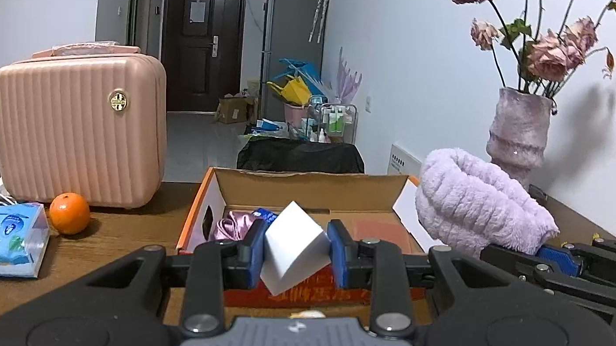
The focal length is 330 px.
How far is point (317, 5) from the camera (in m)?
2.901
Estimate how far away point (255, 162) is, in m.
1.297
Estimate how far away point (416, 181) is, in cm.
51.4
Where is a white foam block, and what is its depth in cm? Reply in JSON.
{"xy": [296, 246], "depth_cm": 12.4}
